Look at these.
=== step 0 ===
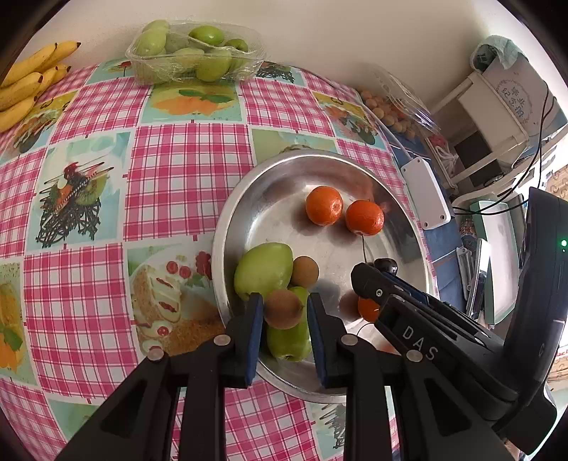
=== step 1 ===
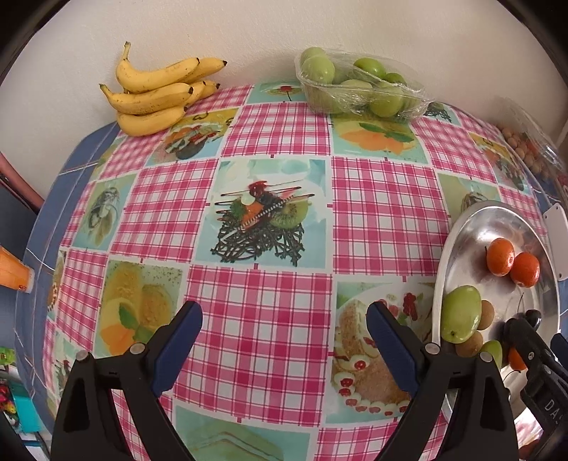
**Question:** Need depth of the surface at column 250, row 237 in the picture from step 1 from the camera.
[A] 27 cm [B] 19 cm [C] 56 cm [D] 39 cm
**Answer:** B

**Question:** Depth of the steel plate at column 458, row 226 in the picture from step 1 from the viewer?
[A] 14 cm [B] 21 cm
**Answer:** A

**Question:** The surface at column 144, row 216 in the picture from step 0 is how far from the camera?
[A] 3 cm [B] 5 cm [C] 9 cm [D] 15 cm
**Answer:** D

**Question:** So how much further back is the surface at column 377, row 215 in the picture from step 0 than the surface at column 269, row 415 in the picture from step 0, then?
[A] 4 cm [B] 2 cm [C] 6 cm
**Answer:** C

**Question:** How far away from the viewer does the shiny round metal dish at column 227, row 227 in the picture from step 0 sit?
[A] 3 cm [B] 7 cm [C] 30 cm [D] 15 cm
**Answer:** D

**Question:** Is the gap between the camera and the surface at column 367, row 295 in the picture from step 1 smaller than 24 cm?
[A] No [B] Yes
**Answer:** B

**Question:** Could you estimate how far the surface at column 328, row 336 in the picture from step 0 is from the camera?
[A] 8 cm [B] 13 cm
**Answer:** A

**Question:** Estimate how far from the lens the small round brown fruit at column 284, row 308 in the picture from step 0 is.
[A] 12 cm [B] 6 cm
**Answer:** A

